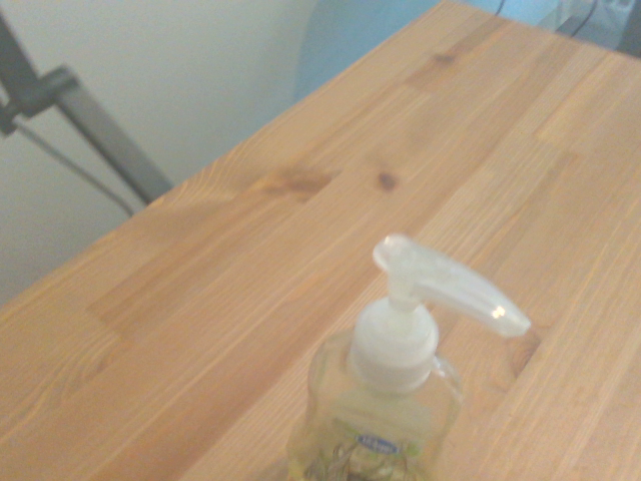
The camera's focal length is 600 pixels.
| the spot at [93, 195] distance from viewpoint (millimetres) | 808 |
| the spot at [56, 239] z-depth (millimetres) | 799 |
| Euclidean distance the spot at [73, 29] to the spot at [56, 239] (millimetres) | 275 |
